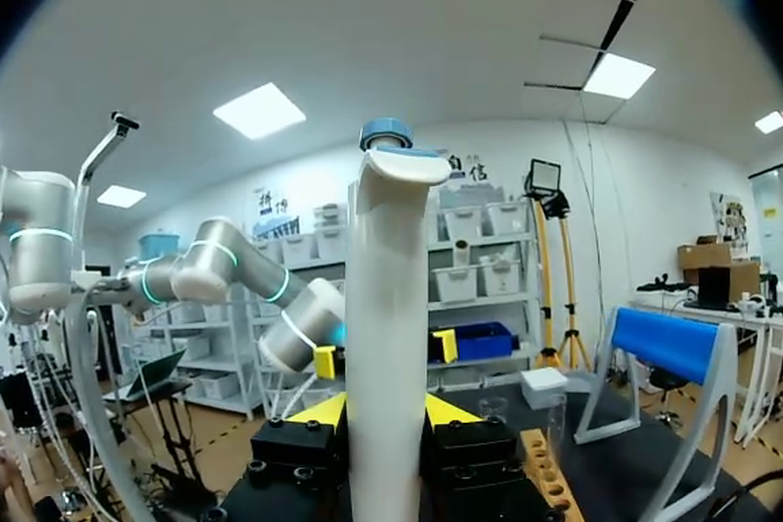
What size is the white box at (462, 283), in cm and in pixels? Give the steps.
Physical size ≈ 26.0 cm
Opposite edges: (438, 286), (476, 282)
Apparent size = √((476 - 438)² + (286 - 282)²) = 38 px
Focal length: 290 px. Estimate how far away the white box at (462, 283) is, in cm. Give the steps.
Distance = focal length × physical size / apparent size = 290 × 26.0 / 38 = 198.4 cm
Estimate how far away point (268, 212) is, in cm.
281.7
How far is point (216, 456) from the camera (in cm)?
162.1
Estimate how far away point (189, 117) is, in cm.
160.0
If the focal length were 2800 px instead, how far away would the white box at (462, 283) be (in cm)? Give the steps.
Distance = focal length × physical size / apparent size = 2800 × 26.0 / 38 = 1915.8 cm
